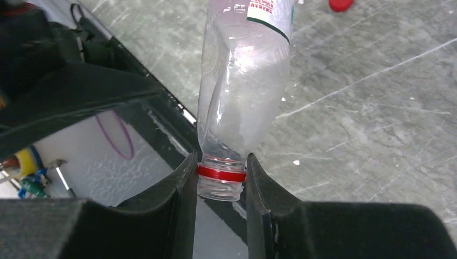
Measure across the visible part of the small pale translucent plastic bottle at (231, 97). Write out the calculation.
Physical size ~ 4.7 cm
Edges: (199, 95), (279, 102)
Size in the image = sqrt((279 - 199)**2 + (102 - 95)**2) = 80 px
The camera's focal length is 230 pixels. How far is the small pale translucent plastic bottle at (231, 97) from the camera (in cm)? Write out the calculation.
Distance = focal length * physical size / size in the image = 230 * 4.7 / 80 = 13.5 cm
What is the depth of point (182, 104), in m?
0.444
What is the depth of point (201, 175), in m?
0.122
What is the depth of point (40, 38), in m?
0.153
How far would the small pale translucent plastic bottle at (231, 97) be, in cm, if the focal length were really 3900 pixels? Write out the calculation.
Distance = focal length * physical size / size in the image = 3900 * 4.7 / 80 = 229.1 cm
